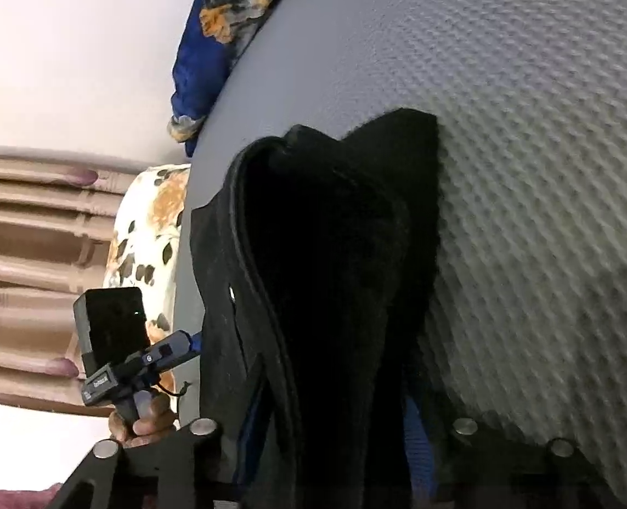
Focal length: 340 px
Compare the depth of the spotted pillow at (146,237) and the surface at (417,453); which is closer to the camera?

The surface at (417,453) is closest.

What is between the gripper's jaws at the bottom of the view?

A black fabric item

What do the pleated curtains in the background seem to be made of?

The curtains seem to be made of cloth.

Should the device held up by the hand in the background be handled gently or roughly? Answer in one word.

Gently

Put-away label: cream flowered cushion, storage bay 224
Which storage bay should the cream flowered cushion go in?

The cream flowered cushion should go in storage bay 224.

